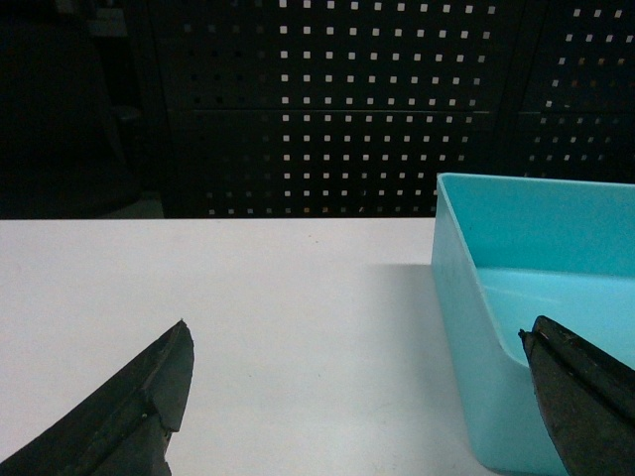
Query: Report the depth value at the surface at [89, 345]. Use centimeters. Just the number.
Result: 33.7
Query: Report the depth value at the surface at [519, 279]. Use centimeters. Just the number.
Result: 41.3
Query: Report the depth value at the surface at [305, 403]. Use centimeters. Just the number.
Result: 29.3
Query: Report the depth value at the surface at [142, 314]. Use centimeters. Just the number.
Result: 37.1
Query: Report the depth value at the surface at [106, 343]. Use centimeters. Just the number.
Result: 34.0
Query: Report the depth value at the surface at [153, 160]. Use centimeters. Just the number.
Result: 74.8
